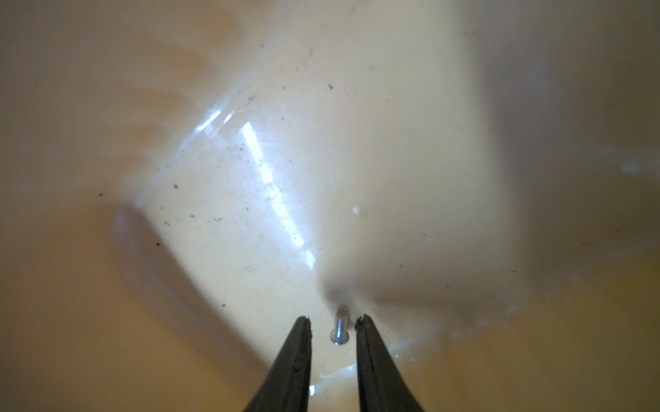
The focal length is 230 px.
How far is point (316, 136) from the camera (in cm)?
8.8
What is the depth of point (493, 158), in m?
0.08
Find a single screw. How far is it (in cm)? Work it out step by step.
Location: (339, 326)
Edge pixels: (339, 345), (341, 305)
Apparent size = sqrt((341 - 339)^2 + (345 - 305)^2) = 40 px
Actual size ≈ 1.9 cm
Depth = focal length * actual size / apparent size = 230 * 1.9 / 40 = 10.9 cm
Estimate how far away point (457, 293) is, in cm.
10.3
